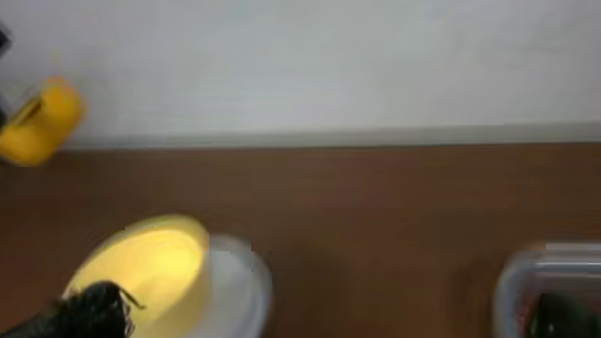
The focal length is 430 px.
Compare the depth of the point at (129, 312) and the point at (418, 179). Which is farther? point at (418, 179)
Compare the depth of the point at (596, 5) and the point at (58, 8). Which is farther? point at (58, 8)
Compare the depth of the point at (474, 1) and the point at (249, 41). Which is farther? point at (249, 41)
